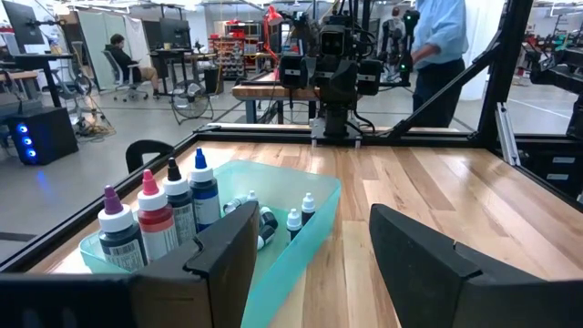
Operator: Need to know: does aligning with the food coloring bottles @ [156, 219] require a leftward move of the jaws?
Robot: Yes.
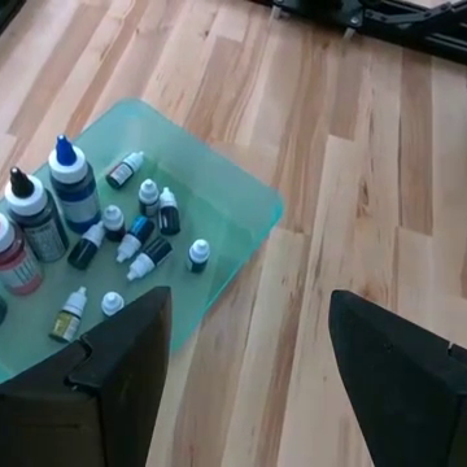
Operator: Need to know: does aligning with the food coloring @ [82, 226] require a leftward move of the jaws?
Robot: Yes.
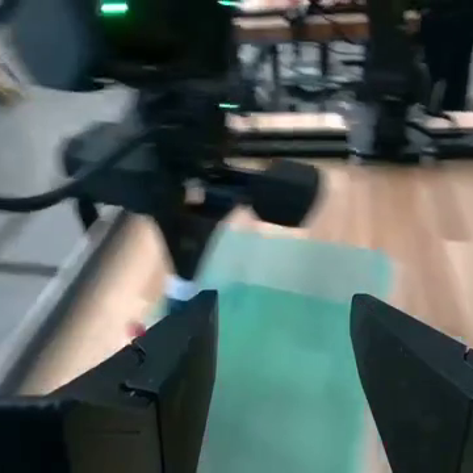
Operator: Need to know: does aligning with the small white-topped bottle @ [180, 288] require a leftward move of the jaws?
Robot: Yes.
